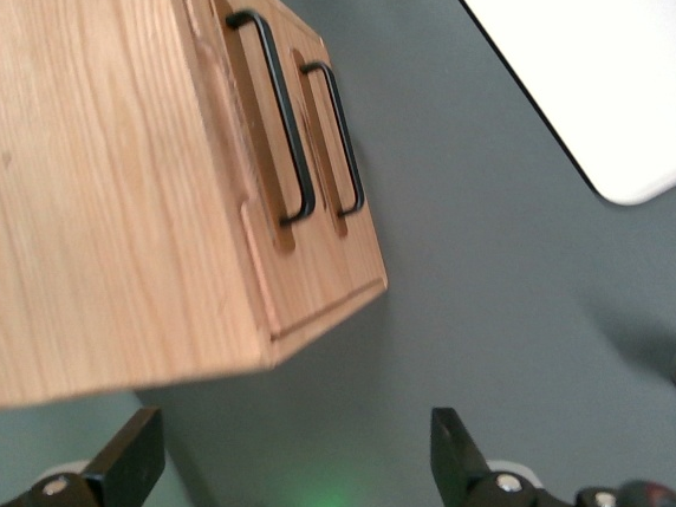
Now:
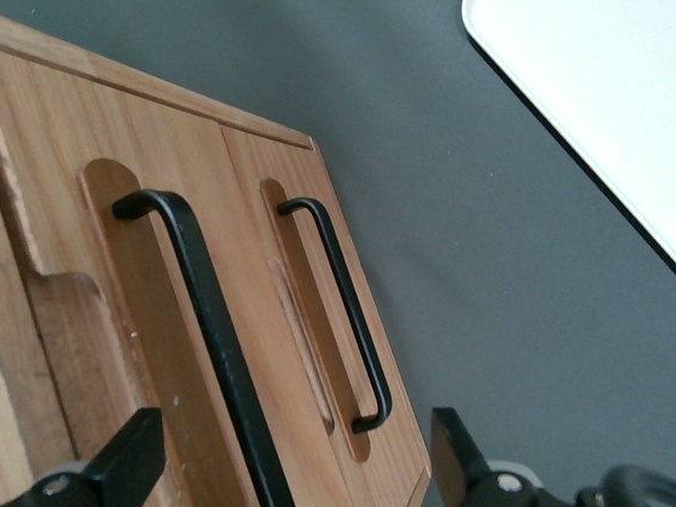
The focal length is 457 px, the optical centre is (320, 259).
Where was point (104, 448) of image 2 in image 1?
on the gripper
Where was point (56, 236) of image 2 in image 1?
[203, 22]
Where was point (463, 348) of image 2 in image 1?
[417, 197]
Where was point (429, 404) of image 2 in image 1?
[389, 240]
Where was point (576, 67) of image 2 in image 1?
out of view
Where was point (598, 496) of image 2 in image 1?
on the gripper
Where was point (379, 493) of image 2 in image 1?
[351, 263]
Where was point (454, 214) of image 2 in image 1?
[418, 100]
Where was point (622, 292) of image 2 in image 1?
[523, 156]
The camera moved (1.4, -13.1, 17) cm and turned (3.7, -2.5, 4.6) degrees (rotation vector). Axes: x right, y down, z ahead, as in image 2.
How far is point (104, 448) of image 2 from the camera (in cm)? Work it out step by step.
In image 1: it moves with the camera, so can't triangulate
Estimated depth ≈ 11.6 cm
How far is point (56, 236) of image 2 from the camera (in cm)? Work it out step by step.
In image 1: (203, 22)
Lens distortion: small
Corrected for the turn = (203, 22) rotated by (-3.7, 2.5, -4.6) degrees = (210, 69)
Shift in y = 69 − 236 = -167 px
Pixels from centre = 69 − 259 = -190 px
Depth = (focal length × move down − pixels from centre × move ahead) ÷ shift = (457 × (-13.1) − (-190) × 17) ÷ (-167) = (-5986.7 − (-3230)) ÷ (-167) = -2756.7 ÷ (-167) = 16.5 cm
